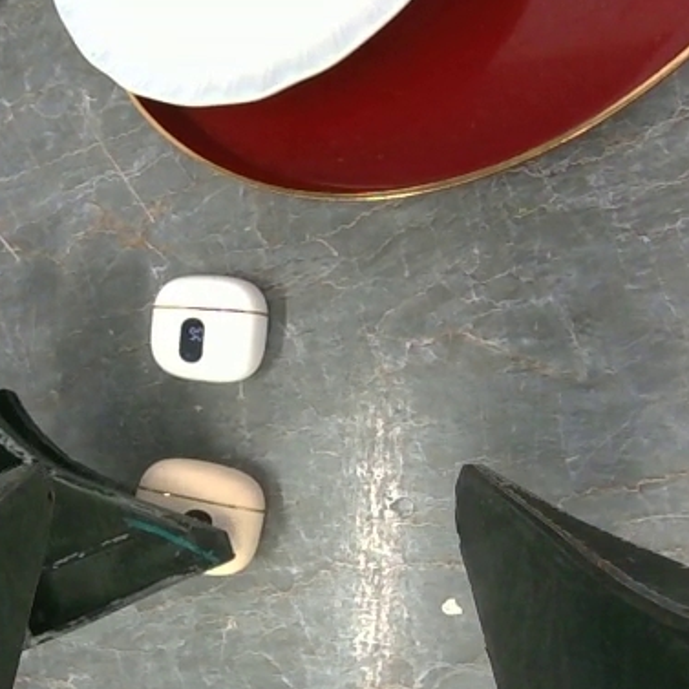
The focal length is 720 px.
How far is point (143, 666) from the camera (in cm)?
33.6
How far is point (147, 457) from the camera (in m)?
0.338
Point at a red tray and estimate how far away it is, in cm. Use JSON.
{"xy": [527, 41], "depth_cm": 25.8}
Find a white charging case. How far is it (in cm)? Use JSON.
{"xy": [205, 490], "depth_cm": 29.6}
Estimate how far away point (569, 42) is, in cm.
25.1
